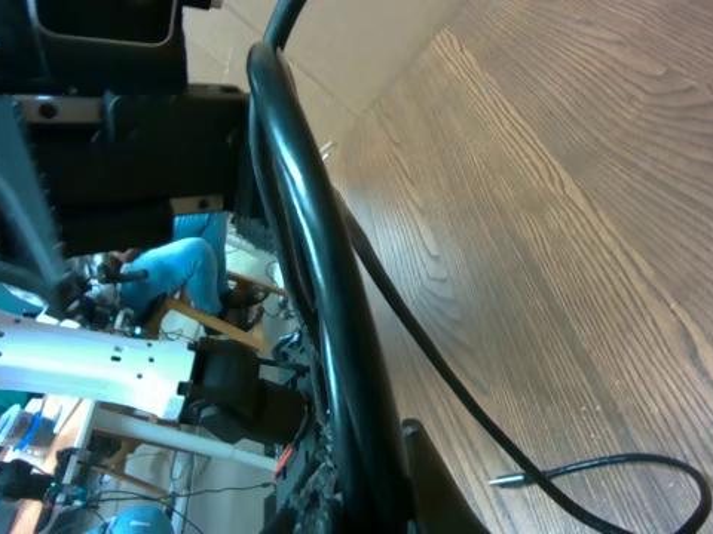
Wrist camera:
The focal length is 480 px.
the surface at (97,123) depth value: 187 mm.
lens-to-surface at (161,64) distance: 183 mm.
distance from the surface at (164,31) to the surface at (174,370): 353 mm.
the surface at (73,359) ↔ the surface at (97,123) distance: 325 mm.
the surface at (73,359) depth estimate: 441 mm.
the surface at (174,370) observed depth: 464 mm.
d(the surface at (161,64), the surface at (508,294)): 349 mm.
the surface at (508,294) z-depth: 440 mm.
